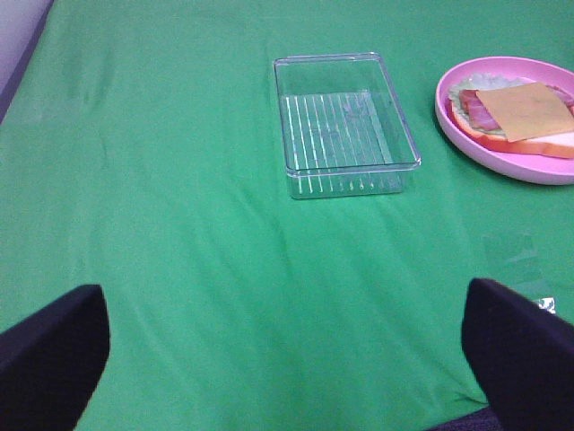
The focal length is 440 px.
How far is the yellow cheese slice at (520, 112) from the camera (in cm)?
51.7
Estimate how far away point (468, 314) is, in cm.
11.9
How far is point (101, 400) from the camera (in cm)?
33.6
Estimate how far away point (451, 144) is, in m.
0.516
